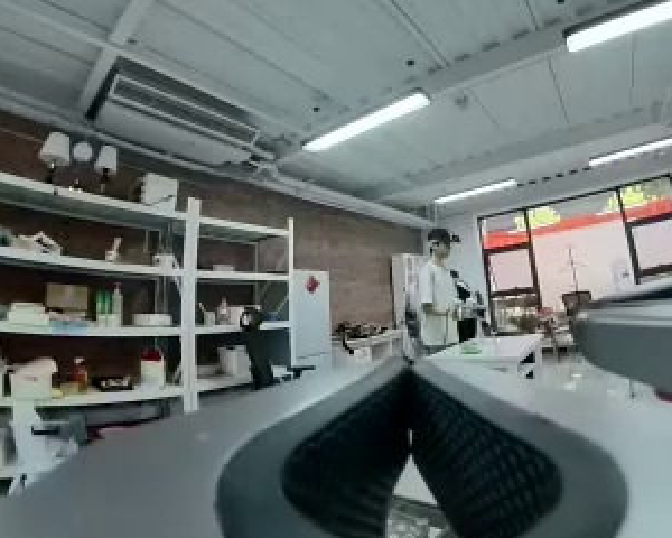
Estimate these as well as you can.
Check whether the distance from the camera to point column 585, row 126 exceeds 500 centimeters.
no
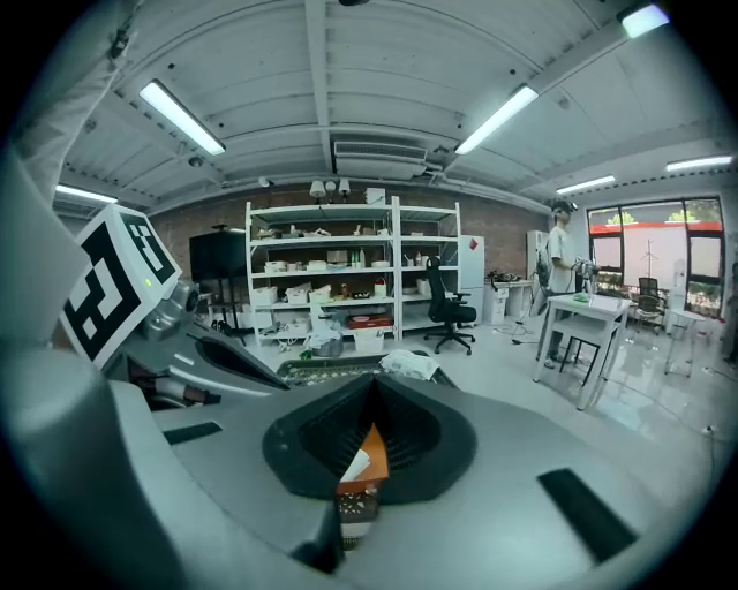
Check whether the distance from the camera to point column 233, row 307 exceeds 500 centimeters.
no
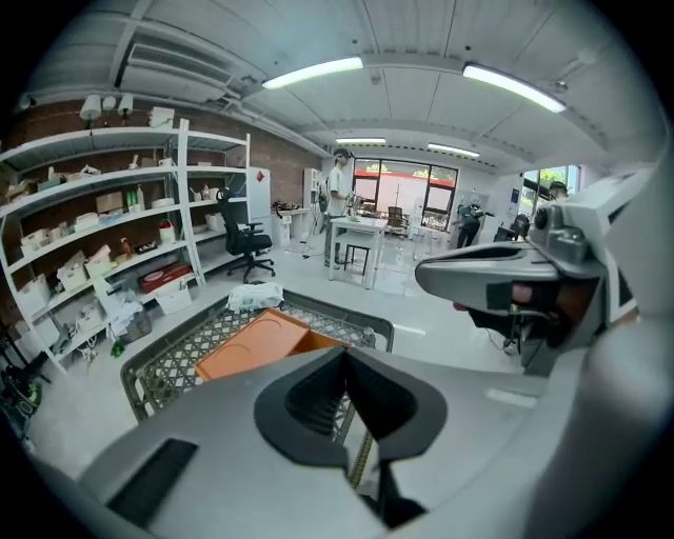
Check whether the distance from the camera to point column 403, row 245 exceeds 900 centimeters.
no
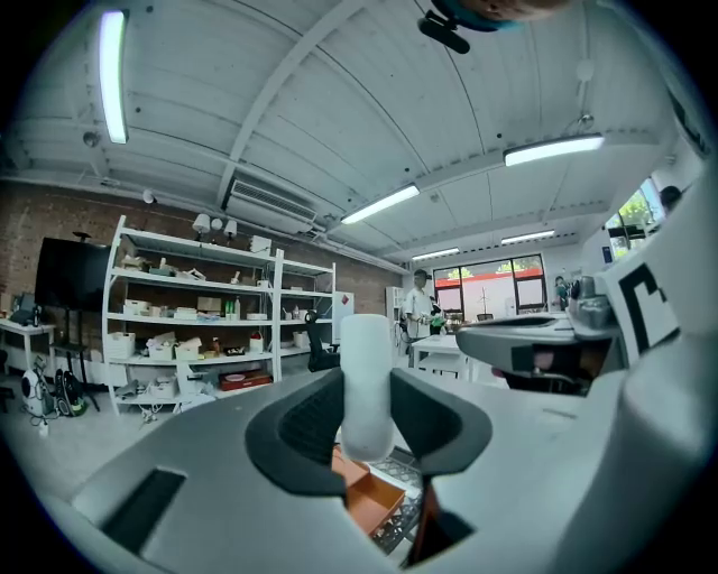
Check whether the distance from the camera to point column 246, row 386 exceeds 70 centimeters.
yes
